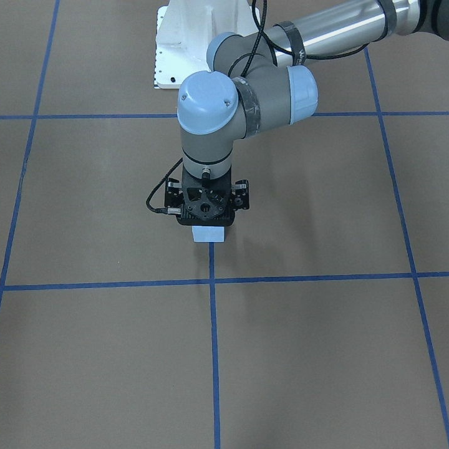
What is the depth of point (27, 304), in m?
0.799
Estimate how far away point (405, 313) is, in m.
0.826
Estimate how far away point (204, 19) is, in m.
0.921
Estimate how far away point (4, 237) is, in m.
0.849
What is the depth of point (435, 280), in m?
0.854
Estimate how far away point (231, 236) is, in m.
0.877
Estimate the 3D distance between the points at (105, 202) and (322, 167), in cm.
47.4
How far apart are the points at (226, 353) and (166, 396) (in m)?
0.126
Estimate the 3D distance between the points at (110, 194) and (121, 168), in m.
0.066
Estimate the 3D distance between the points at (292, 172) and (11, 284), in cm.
60.6
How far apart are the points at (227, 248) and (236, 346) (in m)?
0.192
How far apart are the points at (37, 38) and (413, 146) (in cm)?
94.9
